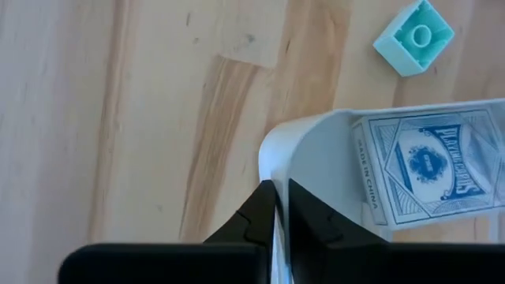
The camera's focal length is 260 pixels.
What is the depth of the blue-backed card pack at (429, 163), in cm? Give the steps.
Actual span ≈ 6.5 cm
Edges: (425, 112), (435, 221)
Span in pixels = √((435 − 425)² + (221 − 112)²) = 109 px
Distance from the camera = focal length × actual span ÷ span in pixels = 260 × 6.5 ÷ 109 = 15.5 cm
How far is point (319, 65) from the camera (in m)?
0.169
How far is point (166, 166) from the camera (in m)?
0.161
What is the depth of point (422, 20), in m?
0.155
